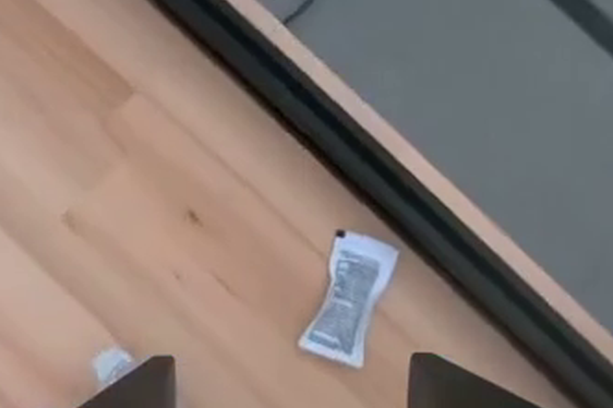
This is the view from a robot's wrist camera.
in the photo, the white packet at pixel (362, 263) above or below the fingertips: above
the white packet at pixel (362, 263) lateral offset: 2 in to the right
